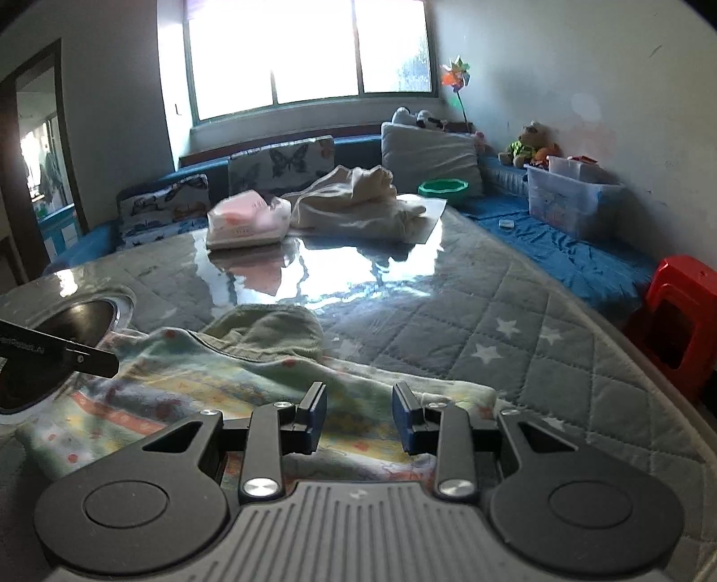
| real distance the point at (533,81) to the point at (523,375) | 1.98 m |
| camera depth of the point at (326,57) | 2.17 m |
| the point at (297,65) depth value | 2.16 m |
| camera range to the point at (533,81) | 1.36 m |
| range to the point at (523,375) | 0.21 m |
